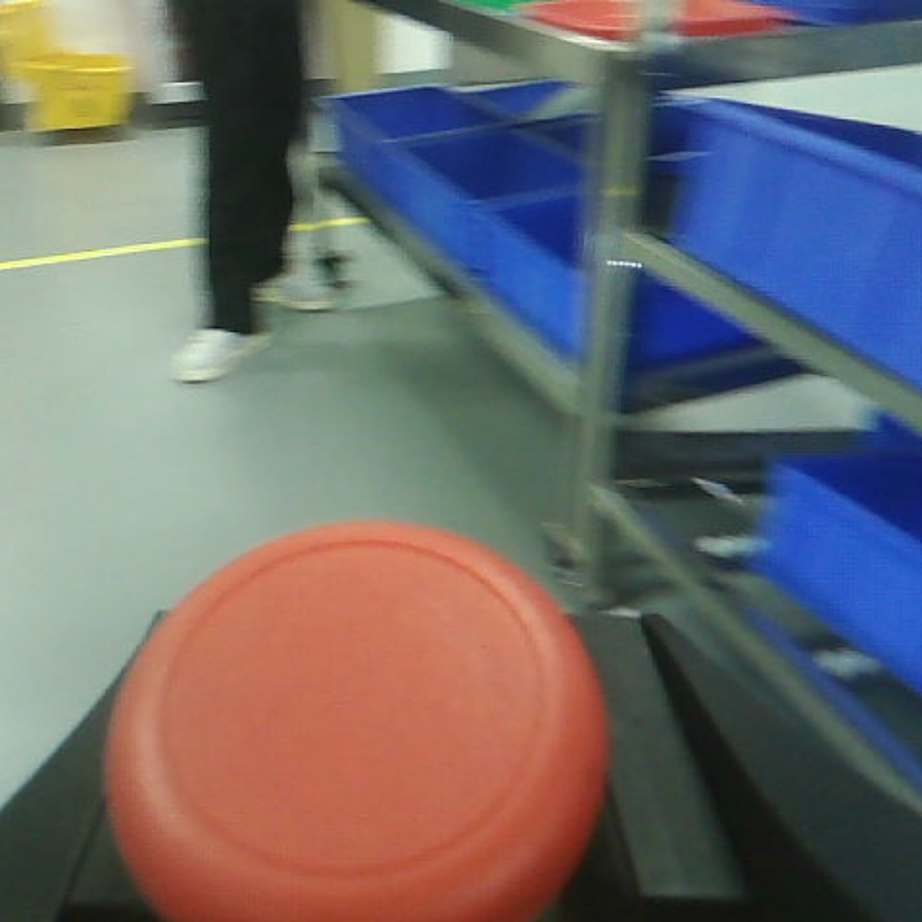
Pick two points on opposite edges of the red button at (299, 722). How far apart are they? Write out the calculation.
True size: about 4.0 cm
Edges: (112, 722), (604, 722)
Size in pixels = 604 - 112 = 492 px
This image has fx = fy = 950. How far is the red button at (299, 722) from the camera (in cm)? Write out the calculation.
Distance from the camera = focal length * true size / size in pixels = 950 * 4.0 / 492 = 7.7 cm
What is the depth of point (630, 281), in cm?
125.0
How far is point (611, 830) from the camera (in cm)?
8.3
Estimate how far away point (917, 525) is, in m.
1.312
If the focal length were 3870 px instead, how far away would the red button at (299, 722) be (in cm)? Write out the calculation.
Distance from the camera = focal length * true size / size in pixels = 3870 * 4.0 / 492 = 31.5 cm
